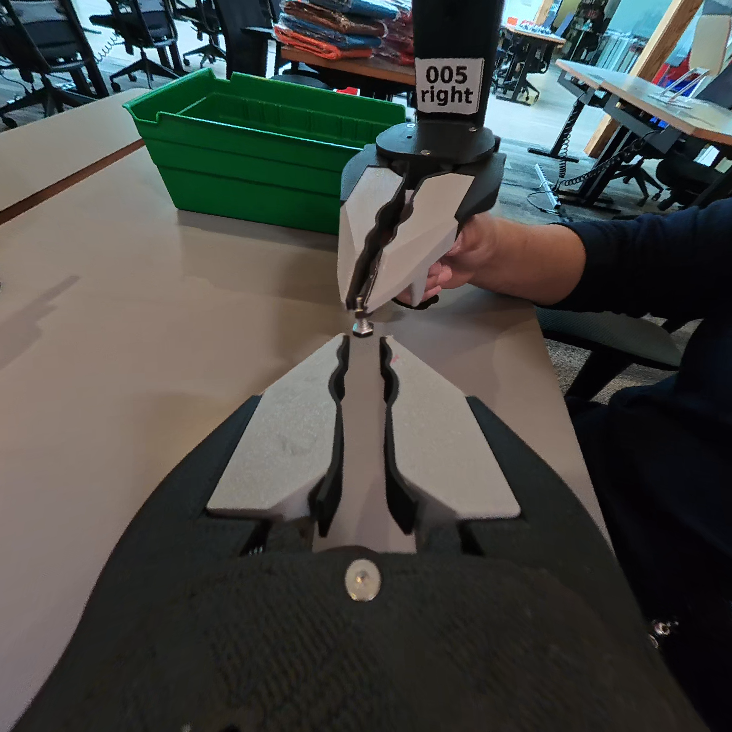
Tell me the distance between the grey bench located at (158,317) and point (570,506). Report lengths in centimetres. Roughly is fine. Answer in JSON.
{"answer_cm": 32}
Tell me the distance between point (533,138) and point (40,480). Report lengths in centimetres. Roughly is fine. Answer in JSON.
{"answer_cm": 501}
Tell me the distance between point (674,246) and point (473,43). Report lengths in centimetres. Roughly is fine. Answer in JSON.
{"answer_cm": 30}
